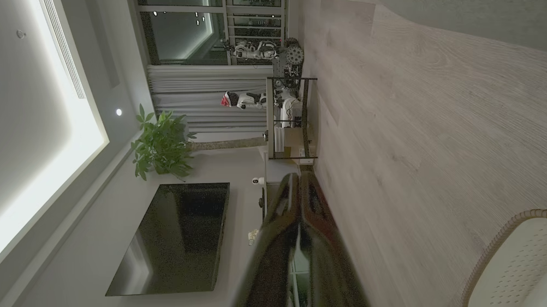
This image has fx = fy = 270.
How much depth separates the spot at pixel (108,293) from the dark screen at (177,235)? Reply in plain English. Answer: Compared with the spot at pixel (108,293), the dark screen at (177,235) is farther from the lens by 1.1 feet.
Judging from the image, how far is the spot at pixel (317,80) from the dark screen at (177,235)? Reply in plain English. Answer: As the crow flies, the spot at pixel (317,80) to the dark screen at (177,235) is 6.0 feet.
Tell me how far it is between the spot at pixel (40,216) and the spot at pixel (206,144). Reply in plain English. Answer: Measured in 3D, the distance from the spot at pixel (40,216) to the spot at pixel (206,144) is 5.3 feet.
